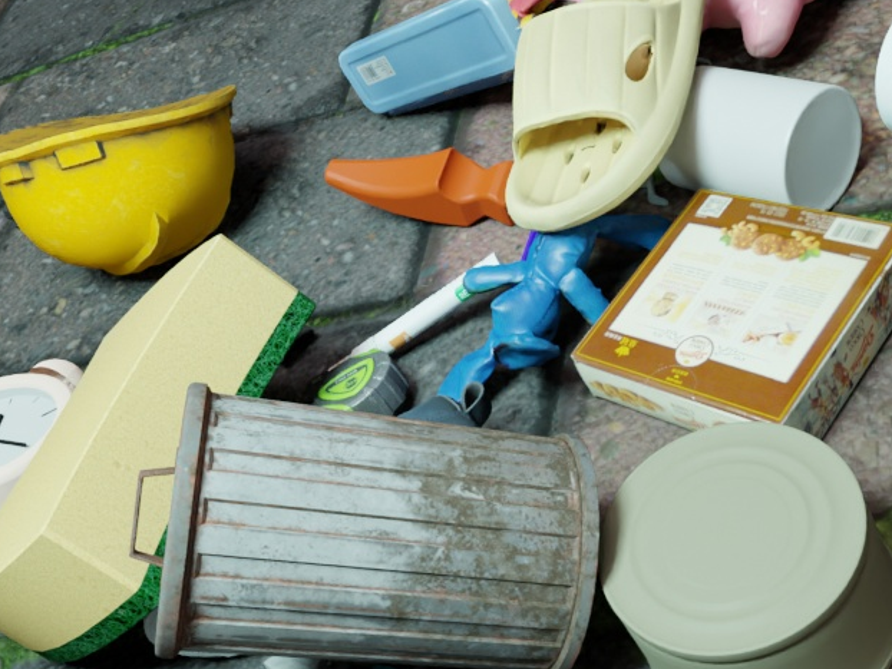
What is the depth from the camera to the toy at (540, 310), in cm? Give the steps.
Edge pixels: (453, 367), (661, 236)
True size parallel to the image plane ≈ 15.0 cm
Size in pixels = √((661 − 453)² + (367 − 236)²) = 246 px
Focal length ≈ 1320 px
Distance = focal length × true size / size in pixels = 1320 × 15.0 / 246 = 80.5 cm
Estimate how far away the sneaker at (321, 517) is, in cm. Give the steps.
Edge pixels: (161, 562), (456, 562)
True size parallel to the image plane ≈ 17.1 cm
Size in pixels = 456 − 161 = 295 px
Distance = focal length × true size / size in pixels = 1320 × 17.1 / 295 = 76.5 cm
